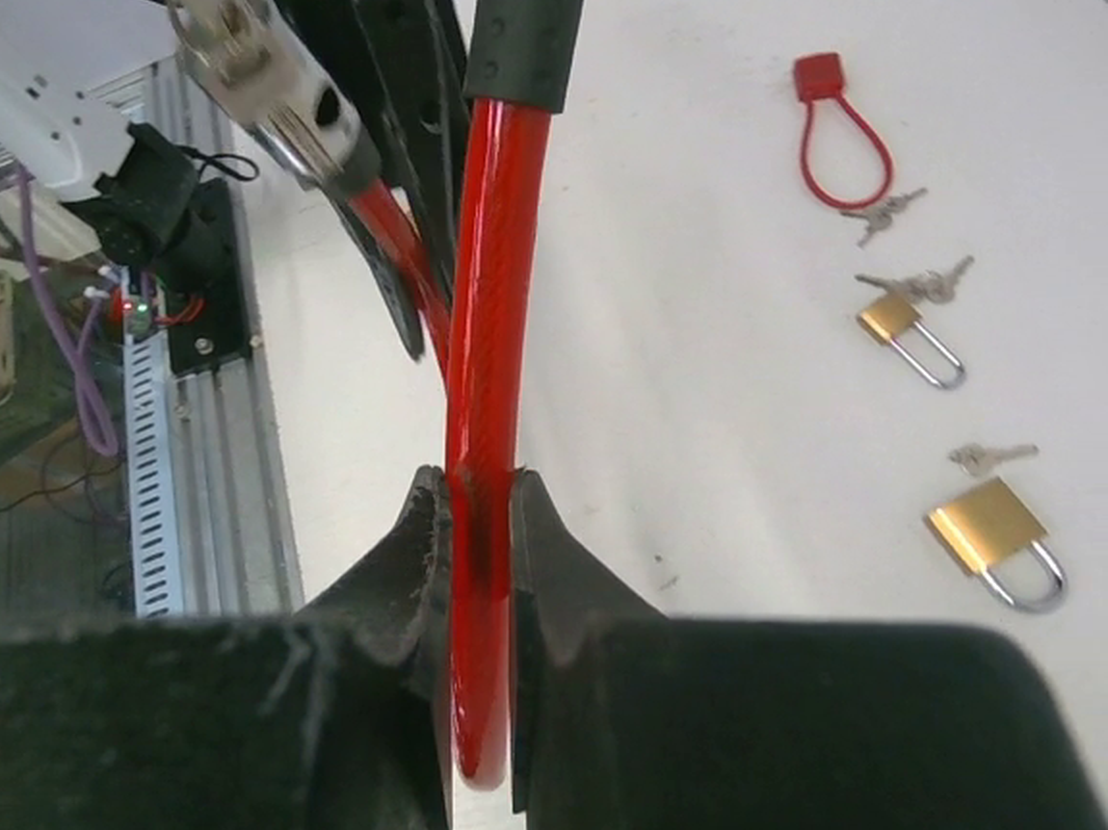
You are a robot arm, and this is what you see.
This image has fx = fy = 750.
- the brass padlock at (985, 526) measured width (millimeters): 47
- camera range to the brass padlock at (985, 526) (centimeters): 41.7
